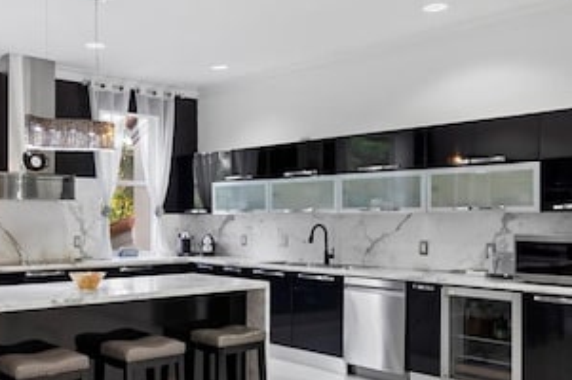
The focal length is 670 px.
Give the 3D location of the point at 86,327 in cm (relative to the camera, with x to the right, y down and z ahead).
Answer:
(-124, 86, 397)

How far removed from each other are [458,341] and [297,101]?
299 cm

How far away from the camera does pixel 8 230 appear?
6.14 metres

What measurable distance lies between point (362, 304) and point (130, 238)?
312 cm

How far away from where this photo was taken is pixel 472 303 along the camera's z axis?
5.06 metres

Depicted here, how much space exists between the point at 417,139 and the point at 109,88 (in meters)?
3.28

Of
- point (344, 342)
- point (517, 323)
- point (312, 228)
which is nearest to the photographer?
point (517, 323)

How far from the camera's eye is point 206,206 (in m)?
7.37

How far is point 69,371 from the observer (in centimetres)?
332

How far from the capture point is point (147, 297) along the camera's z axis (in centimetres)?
385

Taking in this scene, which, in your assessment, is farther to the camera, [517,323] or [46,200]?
[46,200]

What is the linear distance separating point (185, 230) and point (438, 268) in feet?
10.3

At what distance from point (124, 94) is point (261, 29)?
2228mm

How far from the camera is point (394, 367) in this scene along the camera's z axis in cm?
539

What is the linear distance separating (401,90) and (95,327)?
352 centimetres

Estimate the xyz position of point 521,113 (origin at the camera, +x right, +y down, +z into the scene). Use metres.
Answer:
(1.73, -0.57, 5.38)

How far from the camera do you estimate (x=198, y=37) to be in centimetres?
567

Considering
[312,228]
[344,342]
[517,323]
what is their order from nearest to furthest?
[517,323] → [344,342] → [312,228]

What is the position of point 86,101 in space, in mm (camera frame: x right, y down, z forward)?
(-2114, -937, 6873)

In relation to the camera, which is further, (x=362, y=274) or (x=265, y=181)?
(x=265, y=181)

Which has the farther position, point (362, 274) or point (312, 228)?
point (312, 228)

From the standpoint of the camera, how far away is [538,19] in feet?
17.4

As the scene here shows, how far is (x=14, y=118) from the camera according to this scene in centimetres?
584
